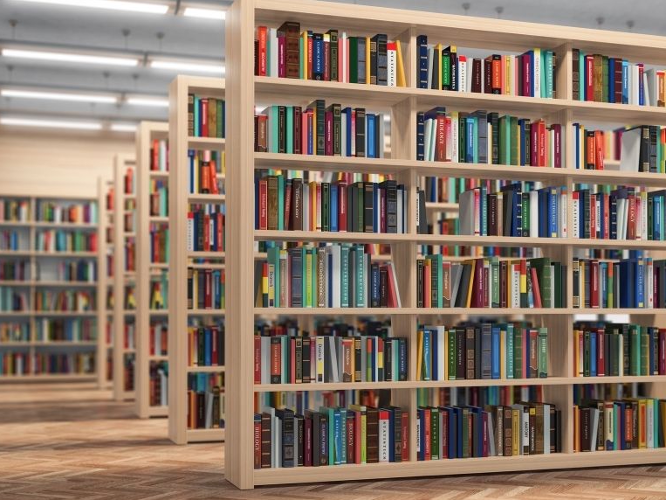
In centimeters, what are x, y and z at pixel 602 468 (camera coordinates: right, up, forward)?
(156, -127, 576)

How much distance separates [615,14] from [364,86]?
407 centimetres

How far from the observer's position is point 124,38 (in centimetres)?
951

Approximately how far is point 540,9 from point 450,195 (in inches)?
67.9

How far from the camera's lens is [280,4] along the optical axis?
5165 millimetres

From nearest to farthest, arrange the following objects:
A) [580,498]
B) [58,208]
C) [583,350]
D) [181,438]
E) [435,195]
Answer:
[580,498]
[583,350]
[181,438]
[435,195]
[58,208]

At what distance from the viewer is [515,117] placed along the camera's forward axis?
575cm

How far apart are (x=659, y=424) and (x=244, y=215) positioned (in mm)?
2853

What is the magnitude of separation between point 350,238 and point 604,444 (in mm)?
1996

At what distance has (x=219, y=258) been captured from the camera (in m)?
8.31

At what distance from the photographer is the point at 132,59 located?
8.70 m

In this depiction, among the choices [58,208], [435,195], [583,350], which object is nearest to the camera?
[583,350]

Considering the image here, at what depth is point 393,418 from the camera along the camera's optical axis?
5397mm

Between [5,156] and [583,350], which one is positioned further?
[5,156]

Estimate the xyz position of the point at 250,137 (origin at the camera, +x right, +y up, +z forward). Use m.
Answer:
(-0.42, 0.57, 5.10)

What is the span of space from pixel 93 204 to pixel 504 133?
8610 millimetres

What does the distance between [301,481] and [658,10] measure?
5427 mm

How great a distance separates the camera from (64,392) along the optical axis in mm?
11462

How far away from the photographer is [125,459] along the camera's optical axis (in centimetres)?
625

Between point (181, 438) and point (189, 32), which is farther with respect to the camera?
point (189, 32)

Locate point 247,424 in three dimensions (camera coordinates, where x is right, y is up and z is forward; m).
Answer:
(-0.43, -0.88, 5.05)

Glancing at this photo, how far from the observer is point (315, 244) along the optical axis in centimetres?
803

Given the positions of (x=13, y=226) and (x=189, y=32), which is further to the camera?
(x=13, y=226)
